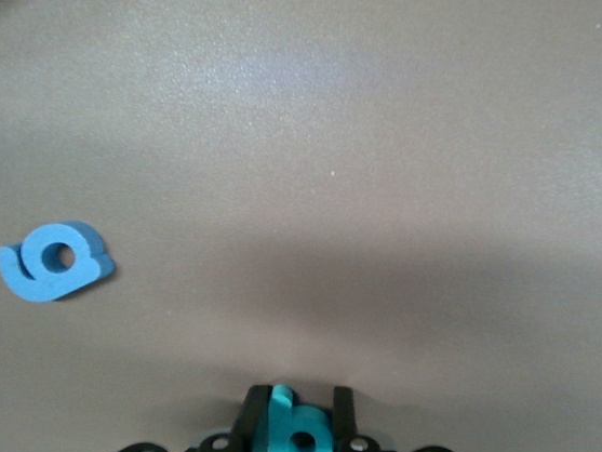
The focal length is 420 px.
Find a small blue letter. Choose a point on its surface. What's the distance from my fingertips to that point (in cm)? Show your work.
Where the fingertips would meet: pixel (302, 413), depth ~ 16.4 cm
Small blue letter: pixel (32, 270), depth ~ 13.9 cm
Ahead = object depth - fingertip depth = 13.9 - 16.4 = -2.5 cm
Right of the fingertips ~ -8.9 cm
Down from the fingertips ~ -5.7 cm
Distance = sqrt(ahead**2 + right**2 + down**2) = sqrt((-2.5)**2 + (-8.9)**2 + (-5.7)**2) = 10.9 cm
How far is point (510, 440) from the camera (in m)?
0.159
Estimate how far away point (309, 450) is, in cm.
14.9
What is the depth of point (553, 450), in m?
0.159
